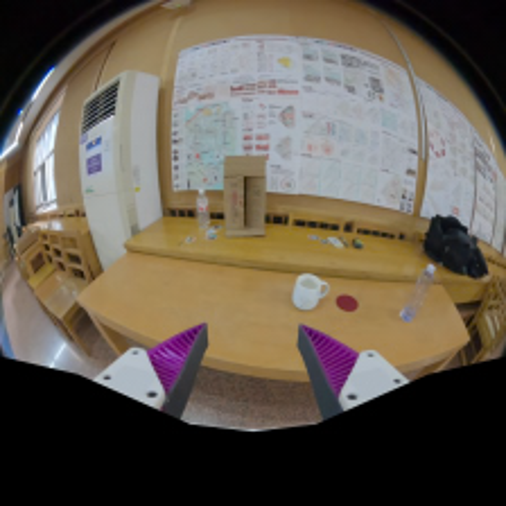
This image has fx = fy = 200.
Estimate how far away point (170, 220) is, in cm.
126.2
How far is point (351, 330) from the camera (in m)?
0.541
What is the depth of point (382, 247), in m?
0.966
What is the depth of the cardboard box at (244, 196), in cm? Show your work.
Actual size ≈ 21.6 cm
Edge pixels: (224, 196), (265, 196)
Size in pixels = 265 - 224 = 41 px
Distance = focal length × actual size / size in pixels = 200 × 21.6 / 41 = 105.4 cm
